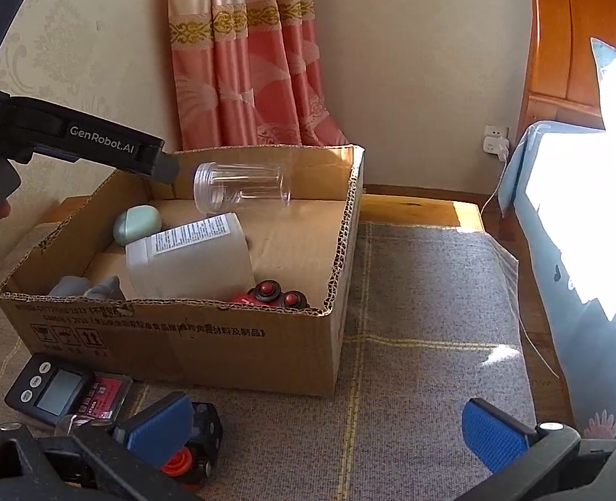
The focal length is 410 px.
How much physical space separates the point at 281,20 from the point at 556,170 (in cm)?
79.5

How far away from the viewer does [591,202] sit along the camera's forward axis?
0.741m

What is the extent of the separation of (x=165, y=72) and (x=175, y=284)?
2.451ft

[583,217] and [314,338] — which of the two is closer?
[314,338]

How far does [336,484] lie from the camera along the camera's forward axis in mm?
212

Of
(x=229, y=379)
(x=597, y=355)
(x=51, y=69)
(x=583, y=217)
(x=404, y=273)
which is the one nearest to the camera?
(x=229, y=379)

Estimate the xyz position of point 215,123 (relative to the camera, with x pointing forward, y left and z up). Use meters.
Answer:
(0.897, 0.207, 0.288)

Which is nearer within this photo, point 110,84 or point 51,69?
point 51,69

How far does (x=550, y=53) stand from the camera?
995mm

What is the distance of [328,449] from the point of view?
9.09 inches

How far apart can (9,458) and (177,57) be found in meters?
0.909

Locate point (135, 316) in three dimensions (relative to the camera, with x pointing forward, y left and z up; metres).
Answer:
(0.235, 0.104, -0.038)

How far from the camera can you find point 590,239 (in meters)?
0.718

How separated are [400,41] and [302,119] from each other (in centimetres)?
46.4

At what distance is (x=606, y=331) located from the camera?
60.2cm

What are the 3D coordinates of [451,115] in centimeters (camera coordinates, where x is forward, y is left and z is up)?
(135.8, -49.0, 48.4)

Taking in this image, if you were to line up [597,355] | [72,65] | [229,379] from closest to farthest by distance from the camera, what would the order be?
[229,379]
[72,65]
[597,355]

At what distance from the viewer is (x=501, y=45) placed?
1175mm

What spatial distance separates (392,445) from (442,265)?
0.623 feet

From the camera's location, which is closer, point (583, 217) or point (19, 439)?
point (19, 439)

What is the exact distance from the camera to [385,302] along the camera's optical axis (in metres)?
0.334

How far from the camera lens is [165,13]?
0.789 m

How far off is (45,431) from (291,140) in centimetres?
100.0
